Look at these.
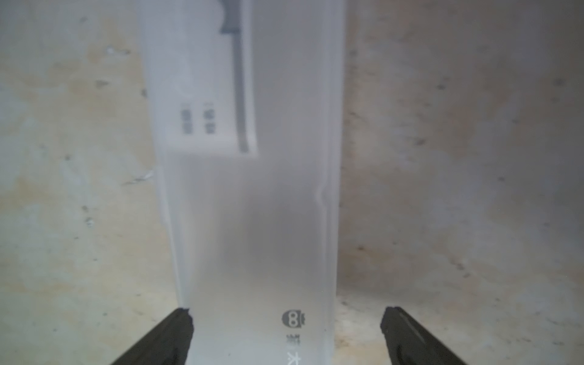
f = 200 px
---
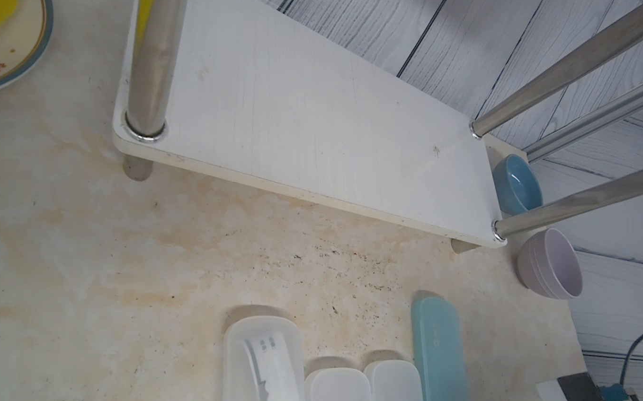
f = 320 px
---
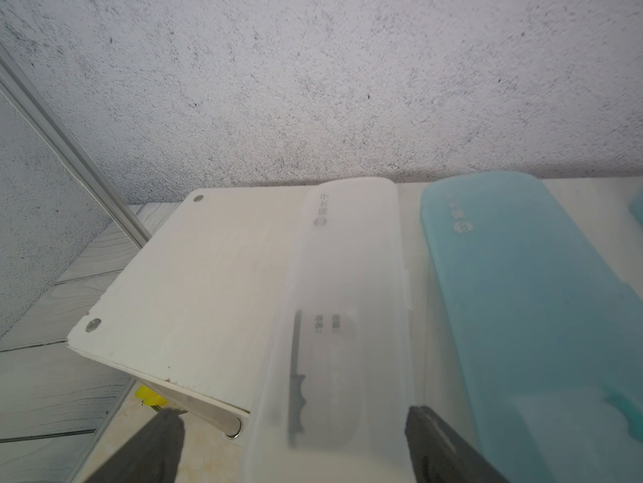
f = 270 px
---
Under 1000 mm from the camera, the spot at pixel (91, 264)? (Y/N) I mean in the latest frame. Y
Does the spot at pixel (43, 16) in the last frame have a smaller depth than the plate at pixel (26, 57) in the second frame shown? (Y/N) N
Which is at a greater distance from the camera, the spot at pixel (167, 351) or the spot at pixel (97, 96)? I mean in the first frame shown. spot at pixel (97, 96)
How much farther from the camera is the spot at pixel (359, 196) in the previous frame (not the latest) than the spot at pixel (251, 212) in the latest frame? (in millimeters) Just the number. 77
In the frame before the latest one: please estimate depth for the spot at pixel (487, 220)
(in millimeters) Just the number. 469
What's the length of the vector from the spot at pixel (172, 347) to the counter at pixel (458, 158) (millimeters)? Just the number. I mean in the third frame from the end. 143
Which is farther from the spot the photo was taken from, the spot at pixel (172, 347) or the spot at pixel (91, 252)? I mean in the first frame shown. spot at pixel (91, 252)
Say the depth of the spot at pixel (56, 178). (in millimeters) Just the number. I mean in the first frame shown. 103
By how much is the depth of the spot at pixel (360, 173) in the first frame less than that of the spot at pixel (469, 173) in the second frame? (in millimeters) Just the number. 390
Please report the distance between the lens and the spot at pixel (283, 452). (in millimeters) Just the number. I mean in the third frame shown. 121
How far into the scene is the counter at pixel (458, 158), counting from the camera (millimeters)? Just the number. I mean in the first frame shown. 95
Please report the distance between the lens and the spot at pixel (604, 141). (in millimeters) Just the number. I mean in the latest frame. 303
